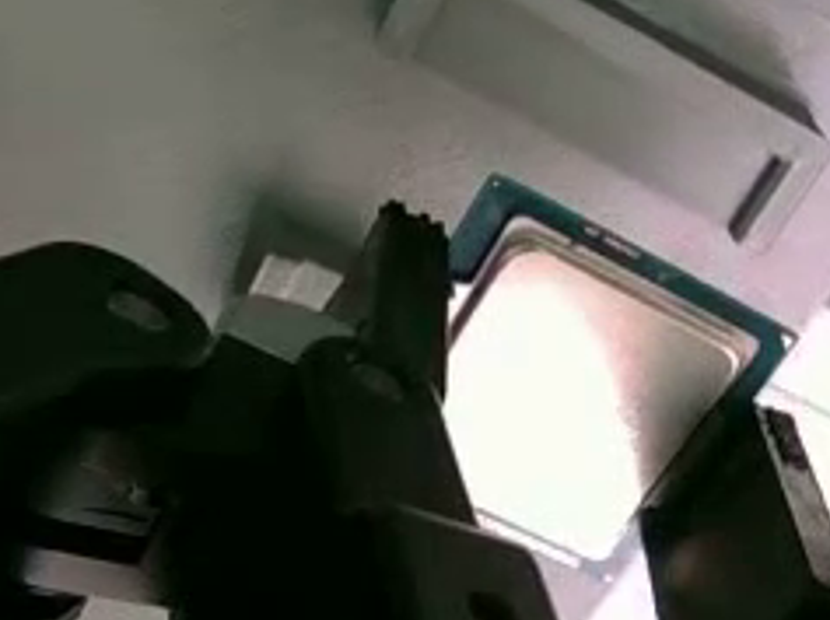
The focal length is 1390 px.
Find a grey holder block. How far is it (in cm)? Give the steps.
Position in the image: (499, 26)
Endpoints: (572, 146), (639, 27)
Size in the image = sqrt((639 - 572)^2 + (146 - 27)^2) = 137 px
Real size: about 1.7 cm
Distance from the camera = focal length * real size / size in the image = 1390 * 1.7 / 137 = 17.2 cm
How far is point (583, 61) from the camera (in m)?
0.173
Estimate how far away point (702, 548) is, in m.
0.157
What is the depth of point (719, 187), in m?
0.183
